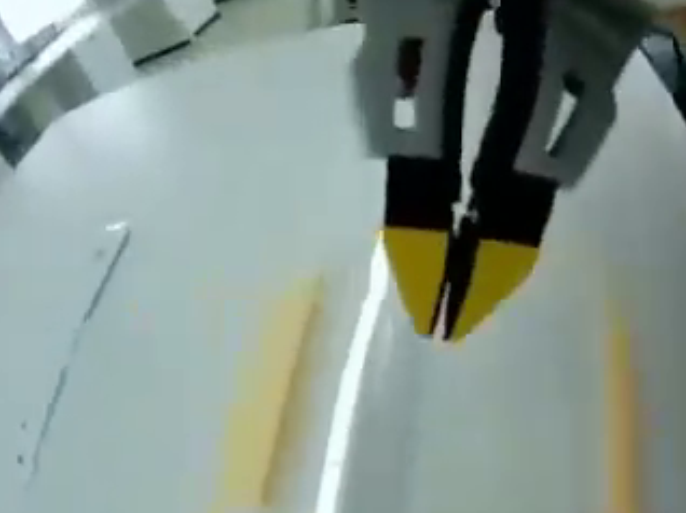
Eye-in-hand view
Q: Which object, pixel (674,218) or pixel (87,389), has more distance to the camera?
A: My answer is pixel (87,389).
Q: What is the true 3D distance from pixel (87,389) to pixel (546,341)? Give it in centimeters.
A: Around 35.8 cm.
Q: I need to know: is pixel (674,61) nearer the camera than pixel (393,404) is? True or false?
A: false
Q: How far is pixel (152,505) from me, looking through this camera? Give it in centimeters.
A: It's 24.9 cm away.
Q: How far is pixel (674,218) to pixel (393,391)? Give it in centimeters.
A: Approximately 24.3 cm.
Q: What distance is pixel (393,391) from the camera at? Give it in centimeters.
A: Around 25.4 cm.
